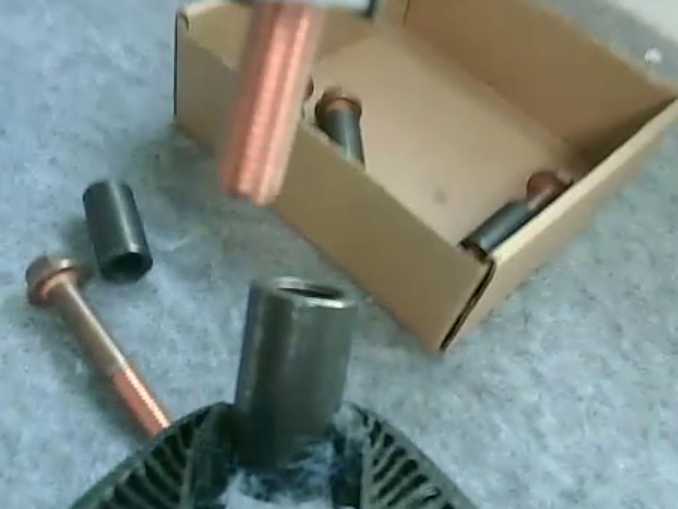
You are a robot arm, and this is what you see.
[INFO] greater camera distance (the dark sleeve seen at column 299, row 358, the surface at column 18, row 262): the surface at column 18, row 262
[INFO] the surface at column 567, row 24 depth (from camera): 30.8 cm
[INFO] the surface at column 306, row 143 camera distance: 23.2 cm
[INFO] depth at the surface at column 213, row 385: 21.4 cm
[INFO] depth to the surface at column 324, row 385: 10.3 cm
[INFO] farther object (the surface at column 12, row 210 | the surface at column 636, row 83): the surface at column 636, row 83
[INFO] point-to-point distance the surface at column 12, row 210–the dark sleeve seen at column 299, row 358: 18.0 cm
